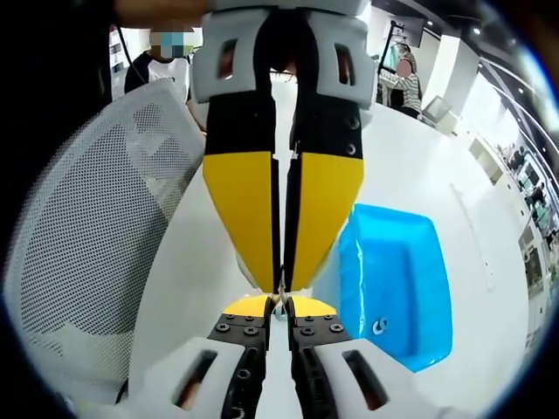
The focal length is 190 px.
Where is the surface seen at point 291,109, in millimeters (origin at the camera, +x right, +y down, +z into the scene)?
(26, -266, 419)

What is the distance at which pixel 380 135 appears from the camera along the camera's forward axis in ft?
1.29

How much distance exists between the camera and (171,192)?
0.24m

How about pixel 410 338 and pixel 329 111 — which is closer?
pixel 329 111

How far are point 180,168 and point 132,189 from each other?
0.09m

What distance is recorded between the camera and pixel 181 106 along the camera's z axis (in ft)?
0.76

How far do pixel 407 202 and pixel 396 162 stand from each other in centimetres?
11.7

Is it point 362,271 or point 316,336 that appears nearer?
point 316,336

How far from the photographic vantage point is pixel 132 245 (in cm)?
17.4

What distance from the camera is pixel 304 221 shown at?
57 mm

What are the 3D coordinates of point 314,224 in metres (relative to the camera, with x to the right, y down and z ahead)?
(0.011, 0.004, 0.057)

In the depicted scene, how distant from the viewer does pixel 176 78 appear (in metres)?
0.58

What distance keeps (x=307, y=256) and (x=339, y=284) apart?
144 millimetres

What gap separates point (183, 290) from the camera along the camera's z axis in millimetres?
159

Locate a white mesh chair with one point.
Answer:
[79, 228]

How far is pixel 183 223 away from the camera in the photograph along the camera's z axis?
0.670 ft

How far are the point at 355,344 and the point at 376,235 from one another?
171 millimetres

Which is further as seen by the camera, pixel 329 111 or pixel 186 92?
pixel 186 92
